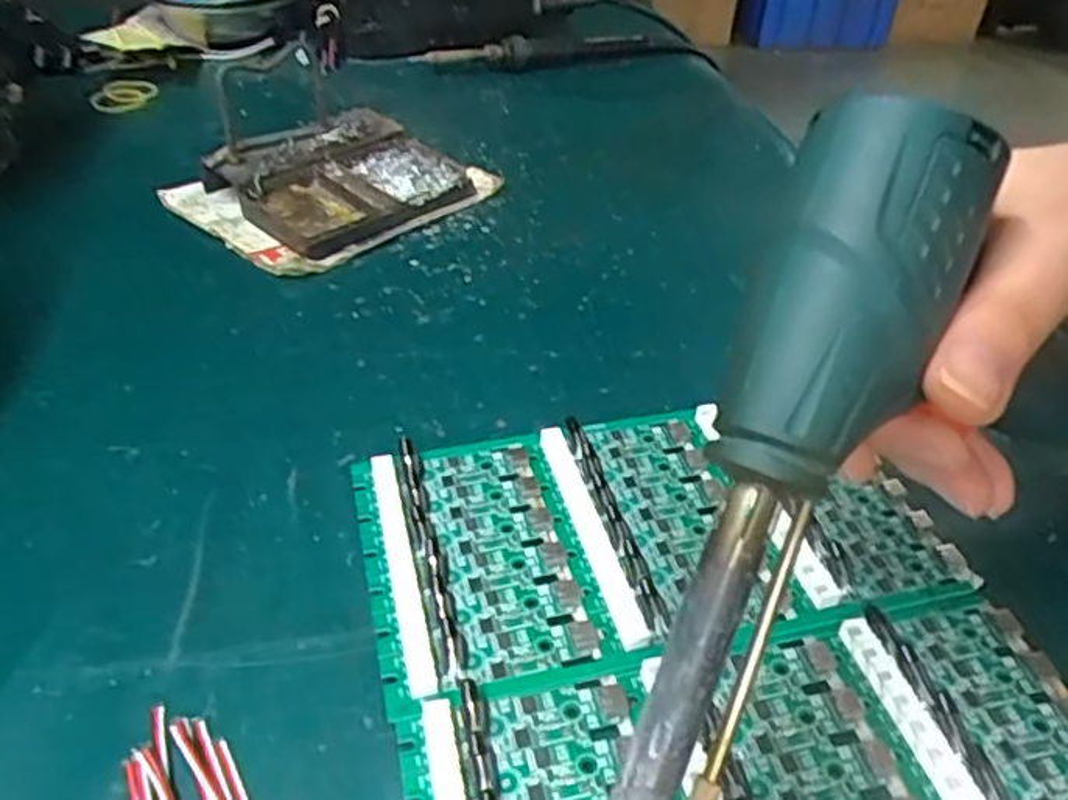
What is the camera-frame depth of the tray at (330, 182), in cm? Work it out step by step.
Edges: (157, 195), (503, 180)
Real size across the view ≈ 19.2 cm
Apparent size = √((503 - 157)² + (195 - 180)²) = 346 px
Focal length ≈ 860 px
Depth = focal length × real size / apparent size = 860 × 19.2 / 346 = 47.7 cm
